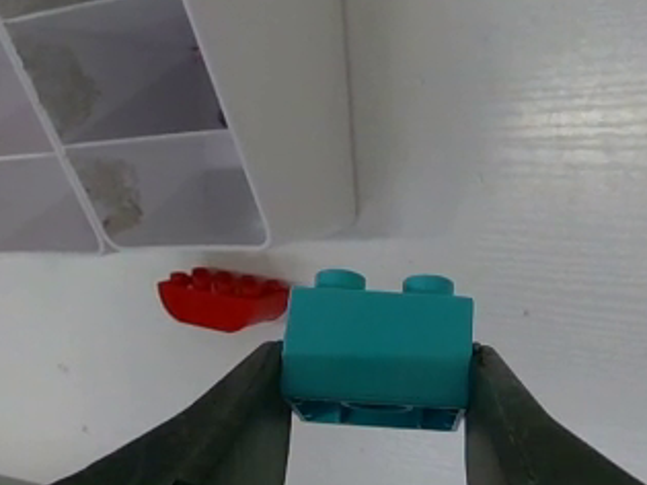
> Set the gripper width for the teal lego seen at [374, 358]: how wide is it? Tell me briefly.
Edge to edge, the teal lego seen at [374, 358] spans 3.1 cm.
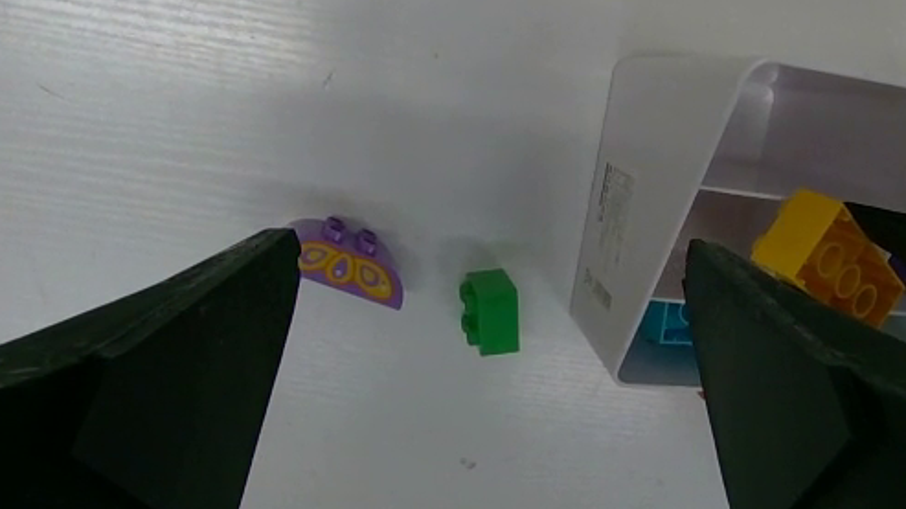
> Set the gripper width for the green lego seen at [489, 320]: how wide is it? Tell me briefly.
Edge to edge, the green lego seen at [489, 320] spans 2.6 cm.
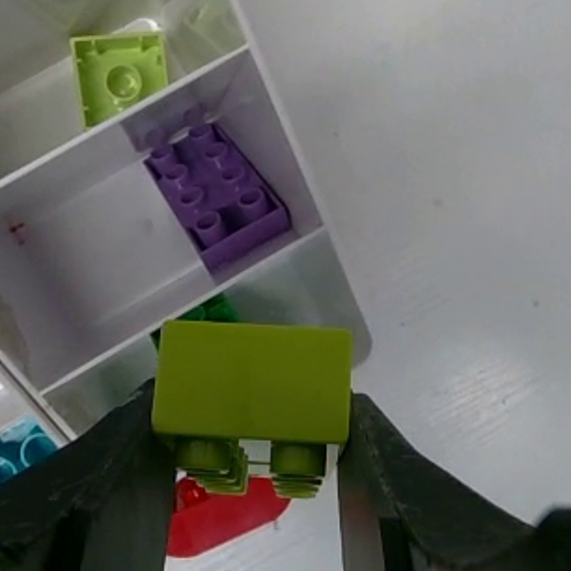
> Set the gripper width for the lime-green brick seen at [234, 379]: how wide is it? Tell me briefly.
Edge to edge, the lime-green brick seen at [234, 379] spans 1.8 cm.
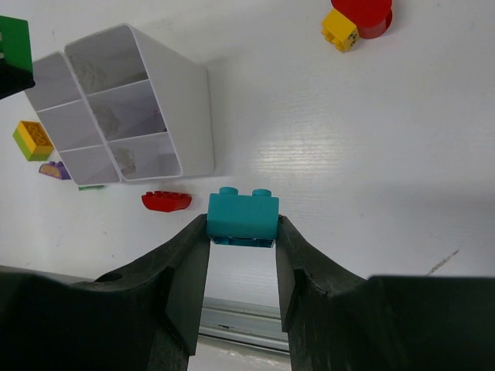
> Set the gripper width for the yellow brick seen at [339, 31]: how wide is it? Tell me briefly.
Edge to edge, the yellow brick seen at [339, 31] spans 3.8 cm.
